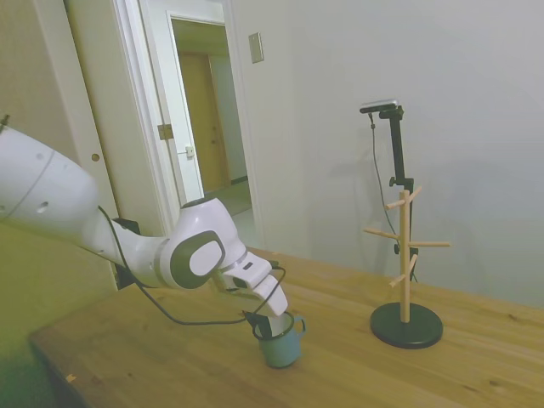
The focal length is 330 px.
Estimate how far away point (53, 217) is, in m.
0.41
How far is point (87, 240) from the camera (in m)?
0.53
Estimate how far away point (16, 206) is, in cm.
40.4
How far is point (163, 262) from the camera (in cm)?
54.6
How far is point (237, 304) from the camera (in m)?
0.70
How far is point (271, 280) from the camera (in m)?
0.63
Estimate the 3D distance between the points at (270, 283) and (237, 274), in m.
0.06
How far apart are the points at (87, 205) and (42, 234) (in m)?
0.06
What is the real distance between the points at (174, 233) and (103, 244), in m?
0.12
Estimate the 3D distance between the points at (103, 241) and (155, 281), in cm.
10.9
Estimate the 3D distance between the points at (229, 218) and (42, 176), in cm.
31.3
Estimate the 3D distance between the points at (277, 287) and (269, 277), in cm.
2.4
